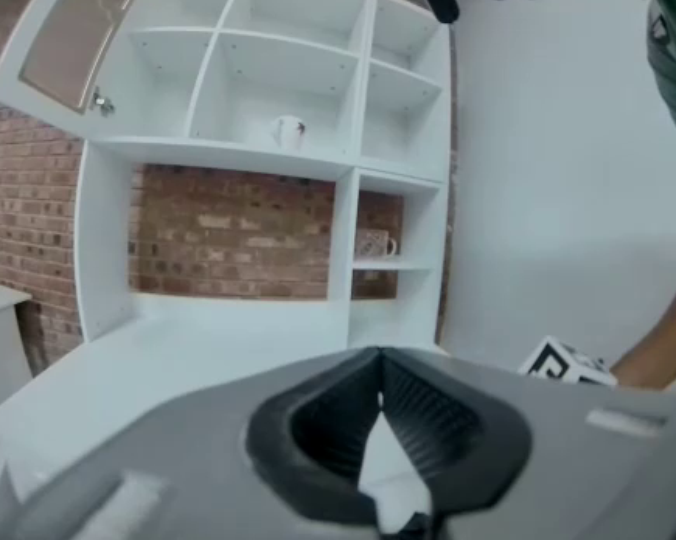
Query: From the camera, how far is the spot at pixel x=372, y=110, in millimeters? Roughly is fine. Number only.
Result: 763
Query: How far does the camera sit from the spot at pixel x=170, y=224, in millimeters? Roughly is fine. Number only.
Result: 748
Query: Tell me the distance from the viewpoint to the spot at pixel x=515, y=186. I need it in millimeters. Roughly is fine. Number only.
Result: 698
Query: Estimate how far from the lens the spot at pixel x=359, y=65 is. I need it in millimeters. Roughly is fine. Number only.
Result: 500
